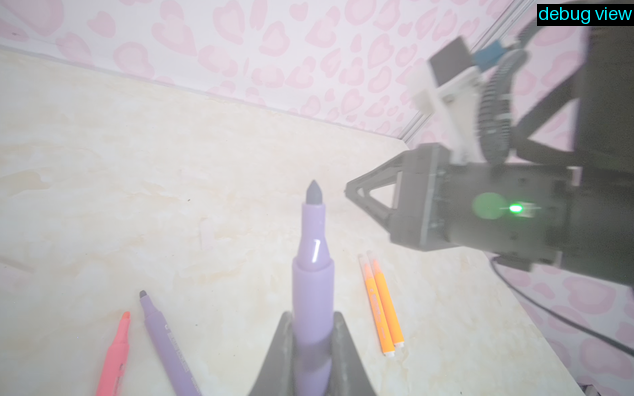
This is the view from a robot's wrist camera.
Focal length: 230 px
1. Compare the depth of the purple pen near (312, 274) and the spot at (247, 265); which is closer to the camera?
purple pen near (312, 274)
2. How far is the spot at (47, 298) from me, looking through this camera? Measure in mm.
191
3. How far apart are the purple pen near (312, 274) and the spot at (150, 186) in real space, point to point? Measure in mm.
313
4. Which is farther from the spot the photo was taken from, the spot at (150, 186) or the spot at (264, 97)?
spot at (264, 97)
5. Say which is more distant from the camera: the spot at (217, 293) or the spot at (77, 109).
spot at (77, 109)
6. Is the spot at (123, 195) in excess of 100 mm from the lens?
yes
